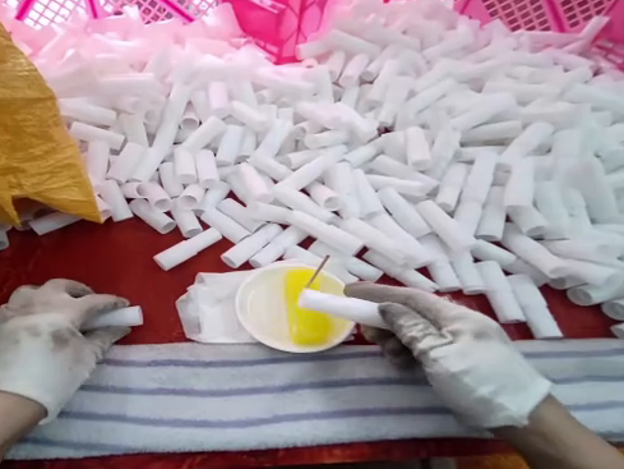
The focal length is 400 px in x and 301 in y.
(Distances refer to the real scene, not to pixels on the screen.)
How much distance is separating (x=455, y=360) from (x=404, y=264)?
0.145 m

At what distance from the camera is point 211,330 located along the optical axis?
33.8cm

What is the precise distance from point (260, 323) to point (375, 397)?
109mm

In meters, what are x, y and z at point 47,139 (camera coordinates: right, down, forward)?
(-0.202, -0.098, 0.267)

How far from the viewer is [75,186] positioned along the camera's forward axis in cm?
31.1

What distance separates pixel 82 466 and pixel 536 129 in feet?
1.900

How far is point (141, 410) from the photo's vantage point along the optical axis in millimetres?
280

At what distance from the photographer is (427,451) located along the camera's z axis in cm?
32.7

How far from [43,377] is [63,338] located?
33 millimetres

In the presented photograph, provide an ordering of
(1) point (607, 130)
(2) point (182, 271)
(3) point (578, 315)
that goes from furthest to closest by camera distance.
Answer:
1. (1) point (607, 130)
2. (3) point (578, 315)
3. (2) point (182, 271)

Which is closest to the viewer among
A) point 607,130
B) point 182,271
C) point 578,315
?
point 182,271

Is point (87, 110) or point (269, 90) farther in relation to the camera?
point (269, 90)

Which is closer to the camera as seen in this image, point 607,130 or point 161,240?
point 161,240

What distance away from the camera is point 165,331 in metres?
0.331

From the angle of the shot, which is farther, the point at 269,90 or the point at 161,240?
the point at 269,90

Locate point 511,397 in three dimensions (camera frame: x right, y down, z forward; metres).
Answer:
(0.104, 0.121, 0.261)

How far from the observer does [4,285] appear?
320 mm

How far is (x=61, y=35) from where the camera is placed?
455 mm

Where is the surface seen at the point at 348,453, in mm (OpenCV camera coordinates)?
(23, 212, 310)

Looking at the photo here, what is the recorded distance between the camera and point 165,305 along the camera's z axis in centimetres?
34.3

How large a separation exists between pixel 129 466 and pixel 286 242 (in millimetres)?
270

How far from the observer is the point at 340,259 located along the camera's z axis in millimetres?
382

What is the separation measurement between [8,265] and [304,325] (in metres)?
0.291
